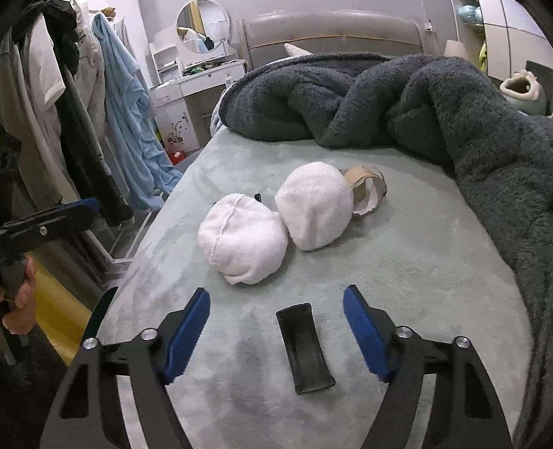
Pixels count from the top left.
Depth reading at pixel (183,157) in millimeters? 1556 mm or so.
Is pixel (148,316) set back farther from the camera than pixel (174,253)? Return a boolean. False
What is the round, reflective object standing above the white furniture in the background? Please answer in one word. Mirror
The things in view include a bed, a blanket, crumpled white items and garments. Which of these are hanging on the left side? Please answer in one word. Garments
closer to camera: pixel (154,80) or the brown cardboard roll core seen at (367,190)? That's the brown cardboard roll core seen at (367,190).
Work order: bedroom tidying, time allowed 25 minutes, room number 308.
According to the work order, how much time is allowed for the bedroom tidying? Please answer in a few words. 25 minutes
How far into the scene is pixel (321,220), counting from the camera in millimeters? Its depth is about 162 mm.
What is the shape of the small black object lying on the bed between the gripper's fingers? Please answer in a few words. A narrow, elongated rectangle
